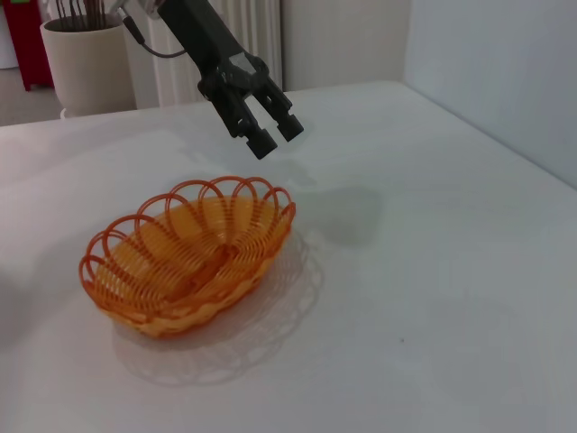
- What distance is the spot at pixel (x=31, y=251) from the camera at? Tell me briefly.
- 17.7 inches from the camera.
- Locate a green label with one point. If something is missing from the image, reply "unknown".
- unknown
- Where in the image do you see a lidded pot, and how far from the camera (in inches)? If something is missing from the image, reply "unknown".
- unknown
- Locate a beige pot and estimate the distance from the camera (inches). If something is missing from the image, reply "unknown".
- (x=86, y=54), 75.4 inches
